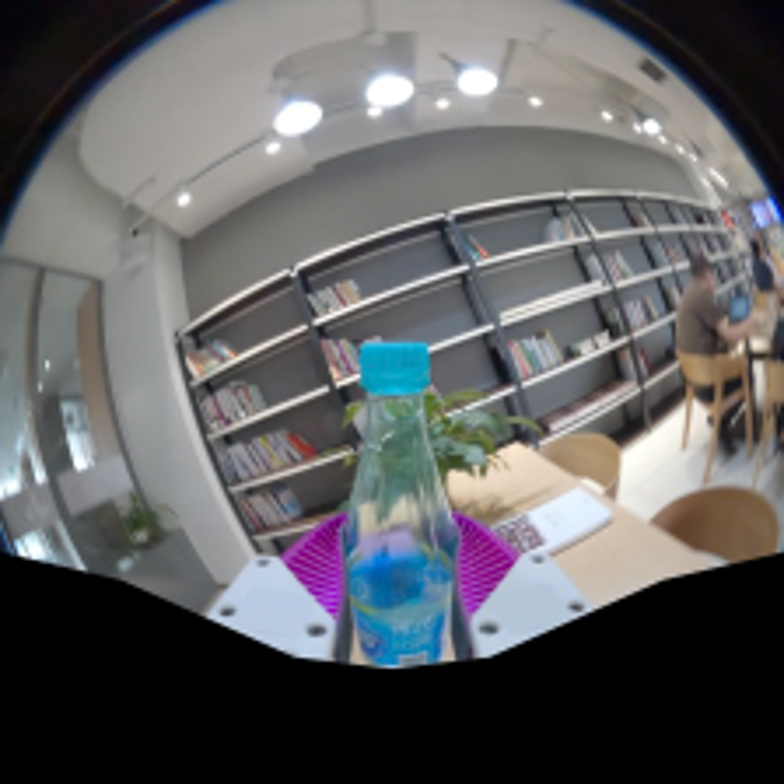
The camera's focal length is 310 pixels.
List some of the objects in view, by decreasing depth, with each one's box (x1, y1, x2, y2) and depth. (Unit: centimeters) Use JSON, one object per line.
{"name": "black bookshelf", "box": [175, 189, 752, 550], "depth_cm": 184.5}
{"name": "wooden chair", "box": [539, 434, 623, 500], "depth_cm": 84.2}

